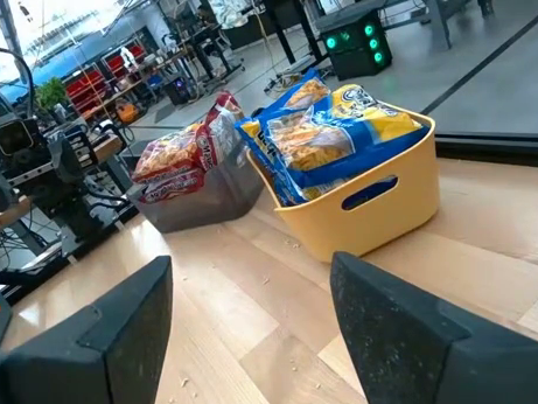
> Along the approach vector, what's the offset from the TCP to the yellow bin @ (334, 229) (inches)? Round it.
That'd be 8 in.
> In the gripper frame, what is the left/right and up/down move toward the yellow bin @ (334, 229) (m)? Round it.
It's 0.09 m right and 0.07 m down in the gripper's frame.
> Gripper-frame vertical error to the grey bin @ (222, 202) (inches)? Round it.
The up/down offset of the grey bin @ (222, 202) from the tool axis, in gripper coordinates, is 5 in down.
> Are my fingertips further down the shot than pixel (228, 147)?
Yes.
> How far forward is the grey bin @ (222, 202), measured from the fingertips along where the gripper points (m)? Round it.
Looks like 0.39 m.
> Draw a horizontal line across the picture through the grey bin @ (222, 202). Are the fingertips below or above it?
In the picture, the fingertips are below the grey bin @ (222, 202).
